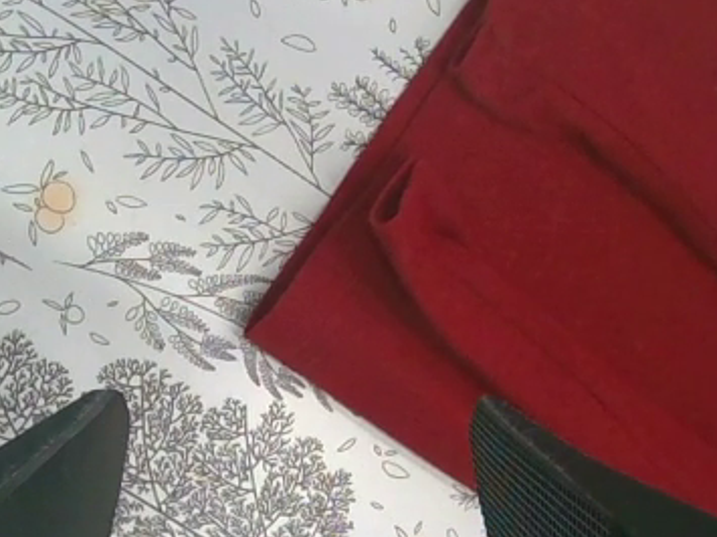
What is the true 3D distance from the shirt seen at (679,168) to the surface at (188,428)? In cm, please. 20.0 centimeters
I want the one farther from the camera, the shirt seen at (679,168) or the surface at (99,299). the shirt seen at (679,168)
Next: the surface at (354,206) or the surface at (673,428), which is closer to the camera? the surface at (354,206)
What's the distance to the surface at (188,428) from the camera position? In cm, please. 25.4 centimeters
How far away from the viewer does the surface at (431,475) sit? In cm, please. 28.5 centimeters
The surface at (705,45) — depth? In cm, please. 31.4 centimeters
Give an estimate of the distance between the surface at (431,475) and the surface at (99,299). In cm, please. 13.2 centimeters
